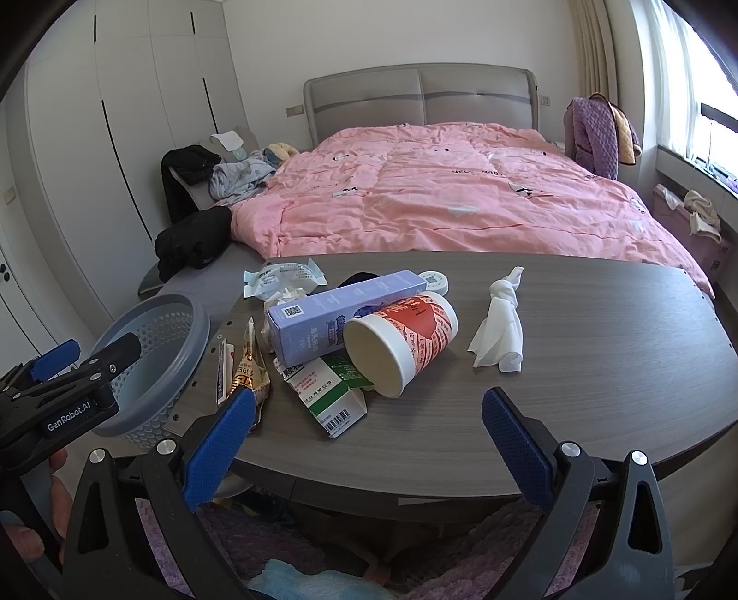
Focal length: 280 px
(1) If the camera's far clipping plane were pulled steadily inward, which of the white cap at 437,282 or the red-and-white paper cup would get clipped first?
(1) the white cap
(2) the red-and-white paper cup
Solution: 1
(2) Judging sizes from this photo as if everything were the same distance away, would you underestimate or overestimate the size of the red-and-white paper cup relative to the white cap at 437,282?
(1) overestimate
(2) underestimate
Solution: 1
